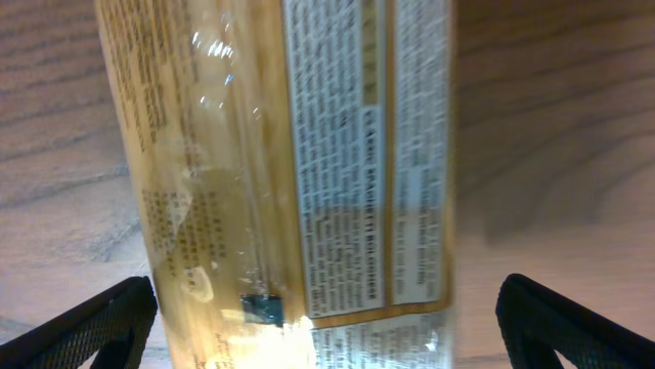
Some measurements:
farther item, the surface at column 127, row 343 vs the surface at column 133, row 29: surface at column 127, row 343
the surface at column 529, row 130 observed depth (meters): 0.101
the surface at column 69, row 241 distance from viewpoint (meters): 0.108
